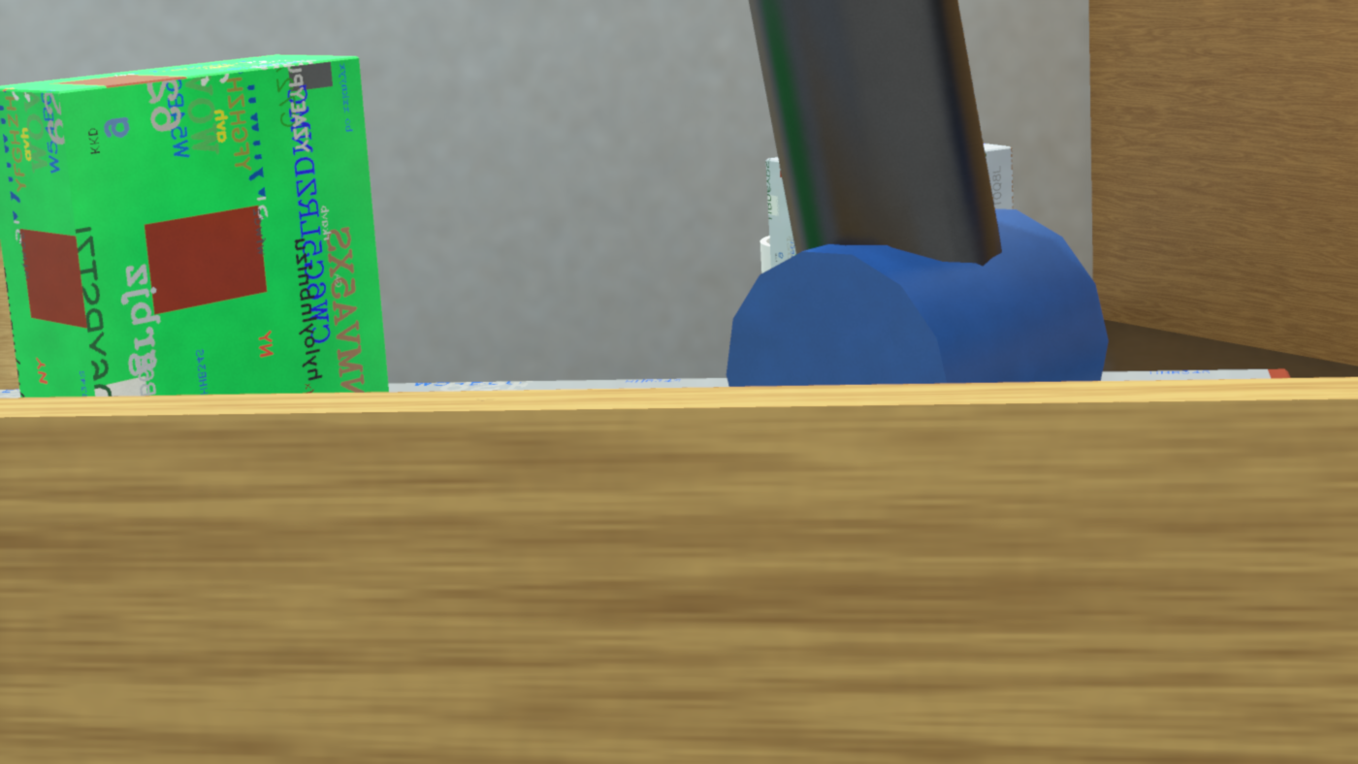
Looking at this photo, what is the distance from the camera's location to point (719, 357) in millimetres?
4656

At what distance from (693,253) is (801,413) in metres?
4.108

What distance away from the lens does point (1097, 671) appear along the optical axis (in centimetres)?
48.0

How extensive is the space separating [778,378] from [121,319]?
27.0 cm

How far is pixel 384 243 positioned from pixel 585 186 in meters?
0.462

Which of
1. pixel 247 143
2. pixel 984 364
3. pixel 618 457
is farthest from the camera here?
pixel 247 143

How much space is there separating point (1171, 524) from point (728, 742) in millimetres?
113

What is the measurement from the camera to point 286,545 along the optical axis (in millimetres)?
508

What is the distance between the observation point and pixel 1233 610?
471 millimetres

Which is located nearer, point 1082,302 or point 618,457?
point 618,457

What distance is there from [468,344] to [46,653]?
12.460 feet

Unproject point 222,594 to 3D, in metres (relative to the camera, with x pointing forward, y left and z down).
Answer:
(0.514, 0.109, 0.051)

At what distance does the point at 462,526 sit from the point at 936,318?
0.327 meters

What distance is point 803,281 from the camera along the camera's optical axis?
2.675 ft

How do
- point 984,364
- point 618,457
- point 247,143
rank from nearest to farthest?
point 618,457 < point 984,364 < point 247,143

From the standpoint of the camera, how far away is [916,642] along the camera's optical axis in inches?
19.13

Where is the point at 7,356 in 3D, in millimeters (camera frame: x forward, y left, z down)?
(2326, 725, -28)

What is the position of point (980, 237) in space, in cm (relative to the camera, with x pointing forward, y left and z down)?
(82.5, -11.5, -5.5)

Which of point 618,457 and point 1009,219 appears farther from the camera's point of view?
point 1009,219

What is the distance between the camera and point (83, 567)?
0.519m

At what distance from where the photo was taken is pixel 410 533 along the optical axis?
50.2 cm

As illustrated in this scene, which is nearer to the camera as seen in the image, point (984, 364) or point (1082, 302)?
point (984, 364)

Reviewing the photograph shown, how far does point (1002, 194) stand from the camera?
3.452 ft
